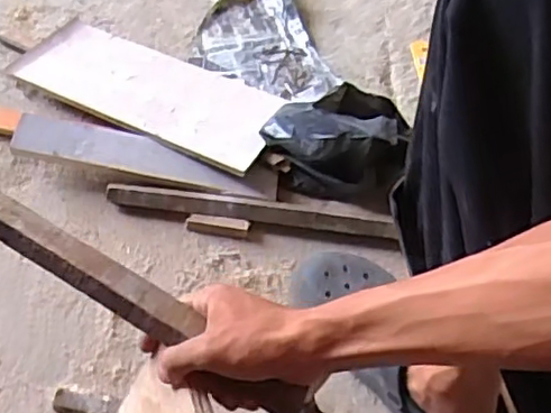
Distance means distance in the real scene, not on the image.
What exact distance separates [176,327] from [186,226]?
364 mm

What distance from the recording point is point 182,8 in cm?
108.5

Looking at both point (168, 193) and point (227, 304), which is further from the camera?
point (168, 193)

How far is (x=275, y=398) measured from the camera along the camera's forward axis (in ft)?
1.625

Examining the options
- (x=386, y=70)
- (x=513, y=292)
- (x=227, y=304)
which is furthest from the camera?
(x=386, y=70)

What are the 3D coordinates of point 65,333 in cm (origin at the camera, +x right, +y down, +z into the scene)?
(-24.6, 15.0, 75.6)

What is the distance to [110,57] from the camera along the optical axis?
972 millimetres

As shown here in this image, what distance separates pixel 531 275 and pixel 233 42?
758 millimetres

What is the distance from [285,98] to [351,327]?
1.927 ft

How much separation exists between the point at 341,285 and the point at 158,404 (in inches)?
11.72

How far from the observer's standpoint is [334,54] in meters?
1.061

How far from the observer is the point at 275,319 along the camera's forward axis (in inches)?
18.43

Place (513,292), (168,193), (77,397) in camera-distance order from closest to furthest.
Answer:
(513,292) < (77,397) < (168,193)

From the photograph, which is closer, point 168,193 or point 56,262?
point 56,262

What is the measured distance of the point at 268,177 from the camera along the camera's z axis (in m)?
0.878

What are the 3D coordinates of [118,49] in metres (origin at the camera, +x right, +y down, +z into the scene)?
(-0.245, -0.245, 0.997)

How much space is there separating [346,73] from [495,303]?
0.698 m

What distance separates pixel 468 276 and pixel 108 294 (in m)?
0.254

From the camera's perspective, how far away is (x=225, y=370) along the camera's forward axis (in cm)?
47.1

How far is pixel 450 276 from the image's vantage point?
0.429 m

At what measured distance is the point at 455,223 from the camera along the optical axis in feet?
1.735

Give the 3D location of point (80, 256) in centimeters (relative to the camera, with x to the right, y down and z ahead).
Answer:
(-15.1, 3.9, 49.8)

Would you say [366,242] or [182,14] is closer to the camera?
[366,242]
